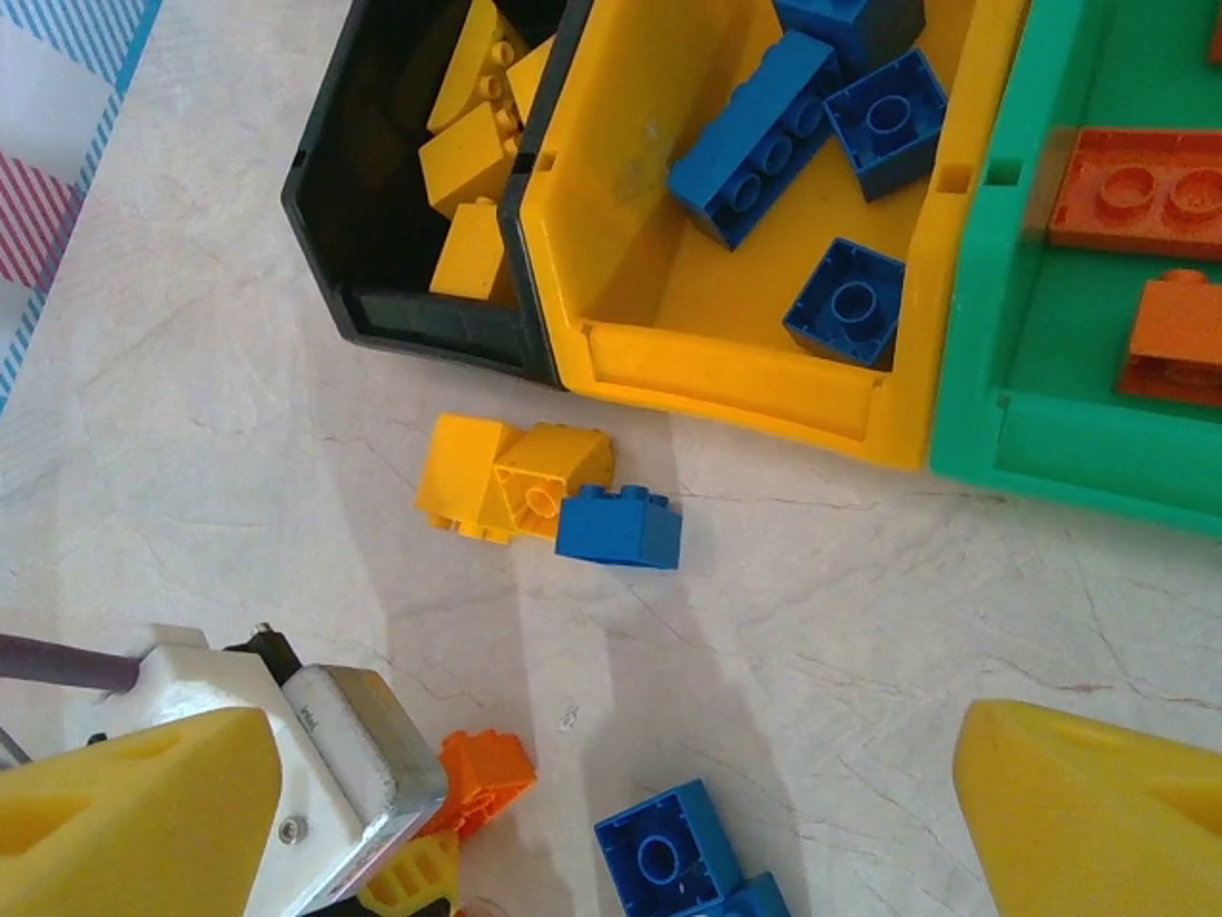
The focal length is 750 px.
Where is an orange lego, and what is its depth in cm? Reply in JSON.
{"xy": [1142, 190], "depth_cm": 20.3}
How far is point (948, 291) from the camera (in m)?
0.17
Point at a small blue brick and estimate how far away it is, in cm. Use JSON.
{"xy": [770, 132], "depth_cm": 24.3}
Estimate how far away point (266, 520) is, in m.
0.37
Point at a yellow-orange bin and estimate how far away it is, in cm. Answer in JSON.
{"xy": [621, 119], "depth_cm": 23.5}
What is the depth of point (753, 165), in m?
0.25
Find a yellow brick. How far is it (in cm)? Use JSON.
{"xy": [472, 266], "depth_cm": 29.1}
